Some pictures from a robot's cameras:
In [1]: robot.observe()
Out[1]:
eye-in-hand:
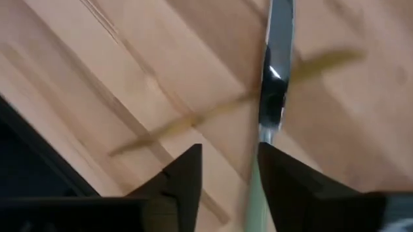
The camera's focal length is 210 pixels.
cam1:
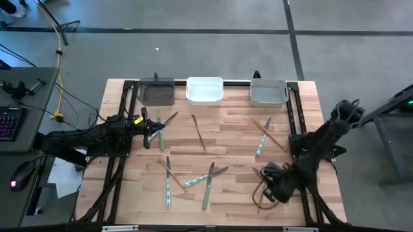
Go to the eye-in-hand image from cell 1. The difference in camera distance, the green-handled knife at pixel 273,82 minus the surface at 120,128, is -1.5 inches.
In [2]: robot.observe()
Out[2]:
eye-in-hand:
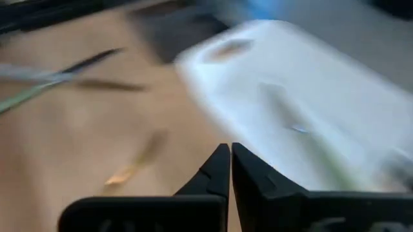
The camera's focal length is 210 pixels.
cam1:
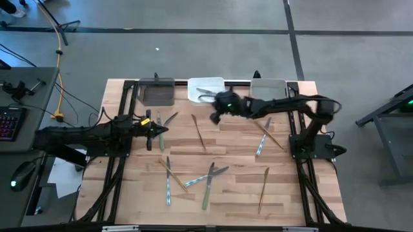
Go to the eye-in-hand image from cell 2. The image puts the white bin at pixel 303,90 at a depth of 10.6 inches.
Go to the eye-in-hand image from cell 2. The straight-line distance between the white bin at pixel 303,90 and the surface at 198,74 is 5.4 inches.
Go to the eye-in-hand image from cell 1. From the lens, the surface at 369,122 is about 5.7 inches away.
